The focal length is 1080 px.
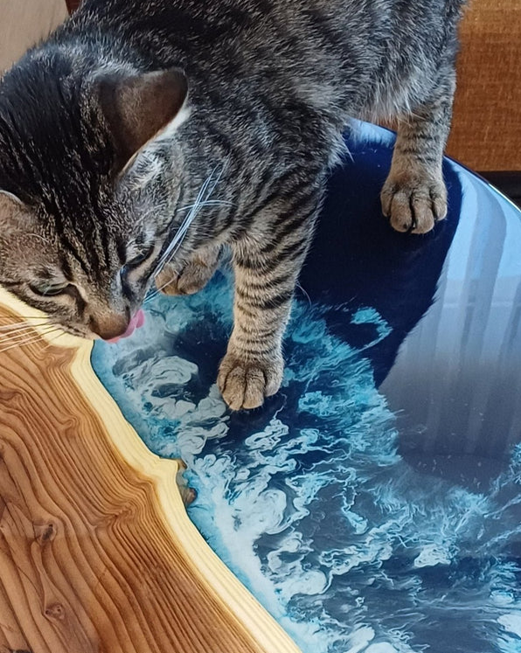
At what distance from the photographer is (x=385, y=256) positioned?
95 centimetres

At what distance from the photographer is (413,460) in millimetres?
830

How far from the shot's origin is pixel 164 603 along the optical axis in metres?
0.75

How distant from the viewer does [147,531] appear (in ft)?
2.57

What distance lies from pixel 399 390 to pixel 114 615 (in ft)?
0.95

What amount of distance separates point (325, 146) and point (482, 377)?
243mm

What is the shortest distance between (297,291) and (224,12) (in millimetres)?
246

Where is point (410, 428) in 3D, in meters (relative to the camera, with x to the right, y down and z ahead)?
(0.12, 0.08, 0.85)

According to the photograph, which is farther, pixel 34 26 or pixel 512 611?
pixel 34 26

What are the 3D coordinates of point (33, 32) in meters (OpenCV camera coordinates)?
(-0.40, -0.52, 1.87)

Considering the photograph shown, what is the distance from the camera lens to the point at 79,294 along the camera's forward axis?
819 millimetres

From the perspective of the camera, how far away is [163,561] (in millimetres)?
769

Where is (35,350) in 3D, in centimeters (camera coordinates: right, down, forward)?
(-19, 2, 89)

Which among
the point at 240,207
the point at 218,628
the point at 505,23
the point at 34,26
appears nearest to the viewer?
the point at 218,628

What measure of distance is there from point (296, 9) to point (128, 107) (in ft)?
0.93

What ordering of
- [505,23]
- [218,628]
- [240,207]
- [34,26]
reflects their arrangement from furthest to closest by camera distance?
[34,26] → [505,23] → [240,207] → [218,628]

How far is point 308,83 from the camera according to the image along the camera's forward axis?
935 millimetres

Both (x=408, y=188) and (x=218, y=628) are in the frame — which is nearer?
(x=218, y=628)

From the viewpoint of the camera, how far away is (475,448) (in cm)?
83

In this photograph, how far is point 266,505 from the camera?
31.9 inches

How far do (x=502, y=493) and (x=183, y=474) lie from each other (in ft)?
0.77

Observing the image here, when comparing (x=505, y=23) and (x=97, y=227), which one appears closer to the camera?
(x=97, y=227)

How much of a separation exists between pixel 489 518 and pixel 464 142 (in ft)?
2.12
